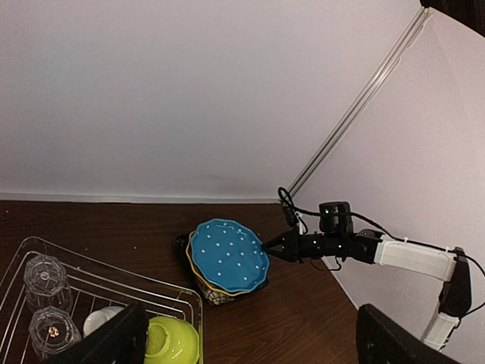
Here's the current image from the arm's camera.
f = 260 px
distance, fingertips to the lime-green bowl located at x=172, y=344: 30 centimeters
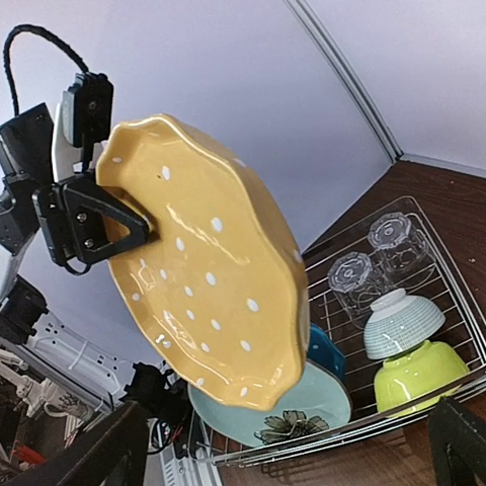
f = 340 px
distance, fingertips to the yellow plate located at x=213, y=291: 12 centimeters
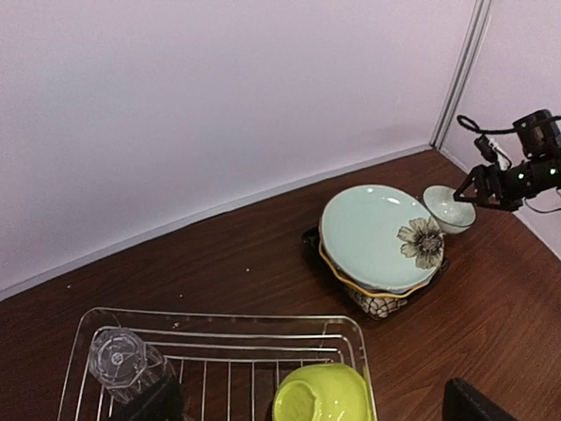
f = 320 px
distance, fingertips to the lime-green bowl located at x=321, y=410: 20 centimeters
